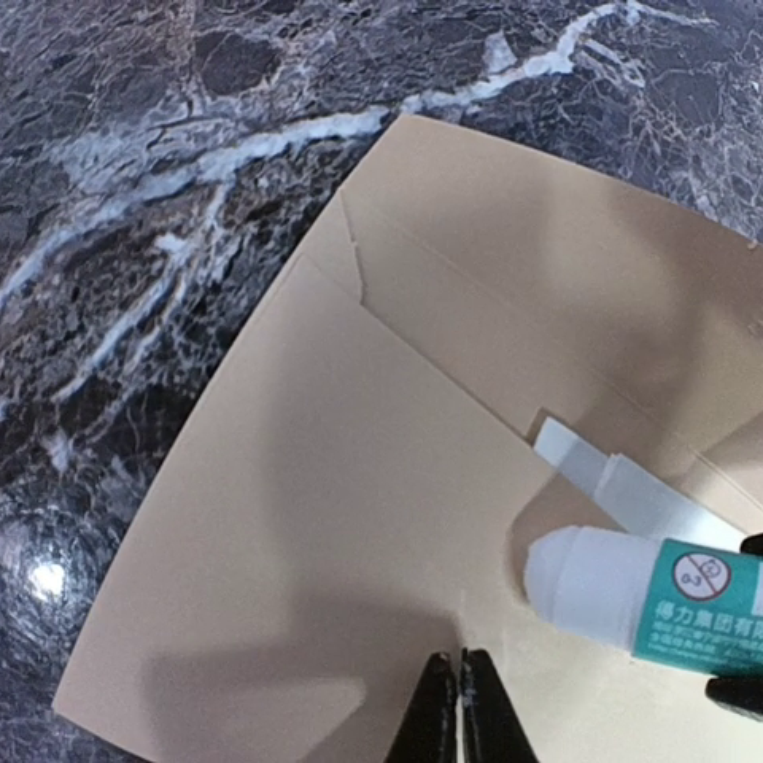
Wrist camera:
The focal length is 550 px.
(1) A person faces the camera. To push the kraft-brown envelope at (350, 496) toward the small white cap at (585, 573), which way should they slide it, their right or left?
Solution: left
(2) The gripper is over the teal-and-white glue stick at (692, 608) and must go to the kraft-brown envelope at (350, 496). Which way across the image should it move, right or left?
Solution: left
